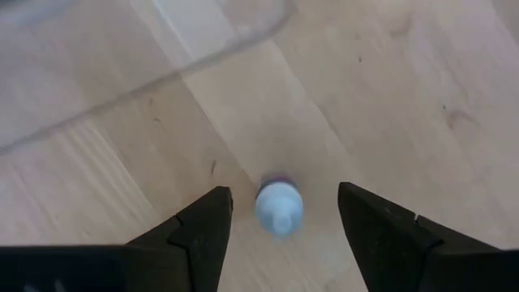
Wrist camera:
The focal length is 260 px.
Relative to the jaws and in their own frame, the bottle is 0.3 centimeters to the left, 0.3 centimeters down and 0.1 centimeters back.
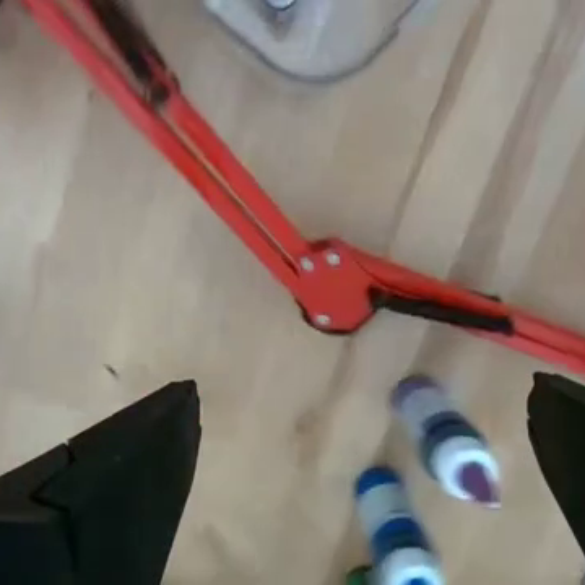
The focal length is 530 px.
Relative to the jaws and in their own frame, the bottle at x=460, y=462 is 6.2 centimeters to the right, 10.6 centimeters down and 11.6 centimeters forward.
